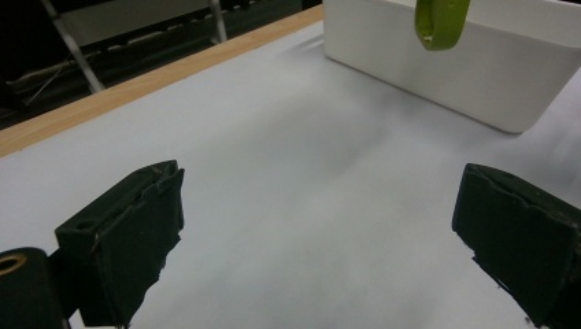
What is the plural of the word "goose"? Geese
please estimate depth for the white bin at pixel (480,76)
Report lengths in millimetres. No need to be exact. Approximately 280 millimeters.
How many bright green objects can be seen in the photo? There is one bright green object.
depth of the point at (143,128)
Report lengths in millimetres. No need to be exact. Approximately 330 millimeters.
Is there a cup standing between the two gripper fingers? No, there isn't.
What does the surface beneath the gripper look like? A plain white tabletop with a wooden edge
